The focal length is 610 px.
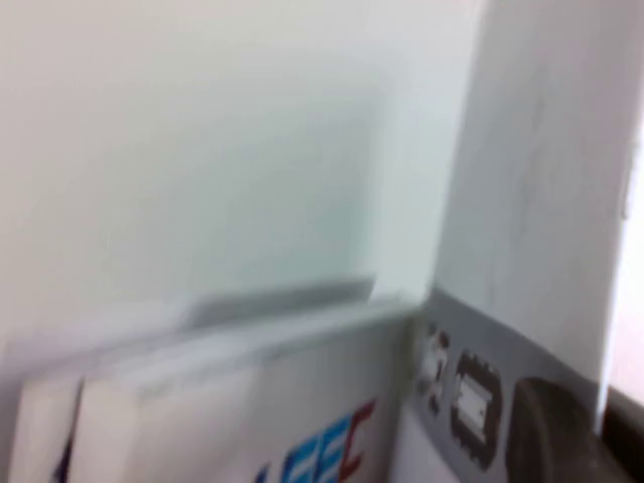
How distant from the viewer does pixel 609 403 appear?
0.322ft

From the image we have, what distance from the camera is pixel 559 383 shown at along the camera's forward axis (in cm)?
10.8

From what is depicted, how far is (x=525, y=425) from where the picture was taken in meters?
0.10

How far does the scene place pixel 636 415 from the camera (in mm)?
95

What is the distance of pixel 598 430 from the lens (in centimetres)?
9.3

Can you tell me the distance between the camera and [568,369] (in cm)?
11.7

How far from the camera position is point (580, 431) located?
9.0 cm

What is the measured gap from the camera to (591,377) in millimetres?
110

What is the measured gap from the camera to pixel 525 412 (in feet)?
0.34

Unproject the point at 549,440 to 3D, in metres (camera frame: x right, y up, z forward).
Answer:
(0.034, -0.027, 0.087)
